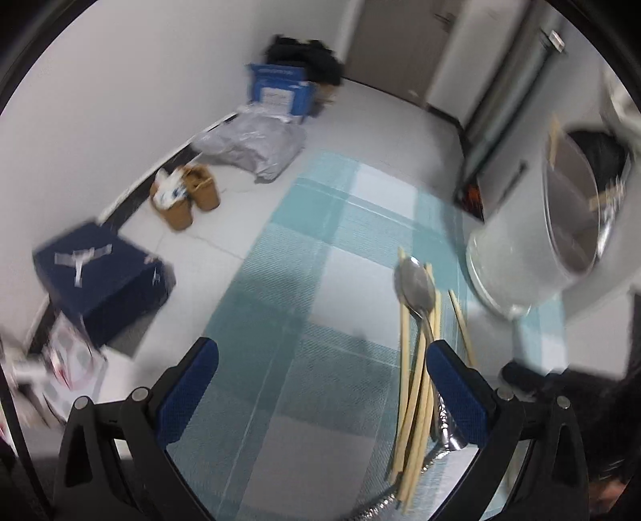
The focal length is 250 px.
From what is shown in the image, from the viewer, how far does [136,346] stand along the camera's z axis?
1.528ft

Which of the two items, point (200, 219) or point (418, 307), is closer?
point (418, 307)

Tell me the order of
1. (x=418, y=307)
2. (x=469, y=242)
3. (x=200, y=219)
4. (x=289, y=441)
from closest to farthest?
(x=289, y=441)
(x=418, y=307)
(x=469, y=242)
(x=200, y=219)

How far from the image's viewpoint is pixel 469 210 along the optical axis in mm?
952

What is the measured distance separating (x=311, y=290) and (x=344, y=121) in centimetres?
139.8

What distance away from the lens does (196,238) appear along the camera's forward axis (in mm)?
662

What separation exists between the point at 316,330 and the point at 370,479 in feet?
0.39

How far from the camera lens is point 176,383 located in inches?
2.70

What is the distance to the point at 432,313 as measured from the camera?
0.19 meters

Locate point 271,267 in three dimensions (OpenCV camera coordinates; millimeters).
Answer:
(-38, -5, 188)

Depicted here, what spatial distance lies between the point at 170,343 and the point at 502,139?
1303 mm

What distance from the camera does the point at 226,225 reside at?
2.317 ft

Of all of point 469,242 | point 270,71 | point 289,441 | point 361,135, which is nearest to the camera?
point 289,441

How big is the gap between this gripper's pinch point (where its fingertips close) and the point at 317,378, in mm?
42

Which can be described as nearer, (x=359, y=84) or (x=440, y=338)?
(x=440, y=338)

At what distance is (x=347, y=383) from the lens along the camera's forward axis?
0.16 metres

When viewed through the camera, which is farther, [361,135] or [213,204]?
[361,135]

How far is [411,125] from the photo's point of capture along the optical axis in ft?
4.79

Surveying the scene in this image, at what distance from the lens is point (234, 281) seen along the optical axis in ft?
0.58

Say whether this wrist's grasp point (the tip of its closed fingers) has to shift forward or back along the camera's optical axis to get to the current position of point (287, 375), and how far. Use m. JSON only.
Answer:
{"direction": "forward", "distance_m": 0.021}

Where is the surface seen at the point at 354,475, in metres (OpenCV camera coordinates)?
(0.023, 0.135, 0.123)

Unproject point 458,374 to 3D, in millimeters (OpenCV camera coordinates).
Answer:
(51, 37, 76)

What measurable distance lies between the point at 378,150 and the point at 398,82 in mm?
1359

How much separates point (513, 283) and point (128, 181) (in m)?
0.95

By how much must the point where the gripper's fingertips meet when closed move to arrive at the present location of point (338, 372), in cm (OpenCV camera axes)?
(1.3, 3.3, 2.9)

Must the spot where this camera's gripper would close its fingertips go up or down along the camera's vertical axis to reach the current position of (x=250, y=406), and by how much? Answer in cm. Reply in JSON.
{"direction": "down", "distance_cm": 5.0}

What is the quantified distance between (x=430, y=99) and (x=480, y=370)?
2.47 m
